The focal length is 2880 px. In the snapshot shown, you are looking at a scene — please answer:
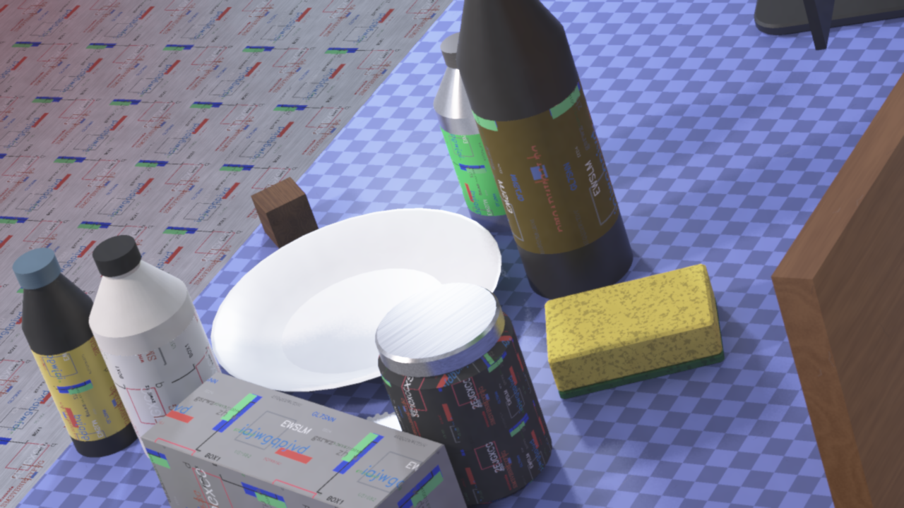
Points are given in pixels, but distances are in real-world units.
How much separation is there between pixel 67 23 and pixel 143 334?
2778 mm

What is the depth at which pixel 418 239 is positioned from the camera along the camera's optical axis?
2096 millimetres

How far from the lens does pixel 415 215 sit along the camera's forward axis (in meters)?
2.11

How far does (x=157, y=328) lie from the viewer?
191.4 centimetres

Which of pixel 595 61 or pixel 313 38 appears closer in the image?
pixel 595 61

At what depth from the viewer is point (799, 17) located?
221.3 centimetres

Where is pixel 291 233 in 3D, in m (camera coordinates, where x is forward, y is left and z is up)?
(2.167, 0.121, 0.015)

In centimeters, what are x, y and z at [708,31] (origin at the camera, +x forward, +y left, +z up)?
(225.6, -20.1, 17.4)

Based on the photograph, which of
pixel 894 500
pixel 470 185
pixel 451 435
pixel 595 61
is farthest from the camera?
pixel 595 61

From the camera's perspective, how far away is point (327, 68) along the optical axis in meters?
4.25

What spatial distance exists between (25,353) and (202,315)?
1745 mm

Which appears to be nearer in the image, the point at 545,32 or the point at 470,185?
the point at 545,32

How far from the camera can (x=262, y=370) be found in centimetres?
201.3

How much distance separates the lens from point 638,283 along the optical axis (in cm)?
193.3

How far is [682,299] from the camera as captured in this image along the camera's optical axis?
1.90m

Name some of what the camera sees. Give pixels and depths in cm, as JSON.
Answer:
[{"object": "plate", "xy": [342, 295], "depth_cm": 208.2}]

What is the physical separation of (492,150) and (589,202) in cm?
7.6

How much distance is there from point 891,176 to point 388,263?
32.32 inches
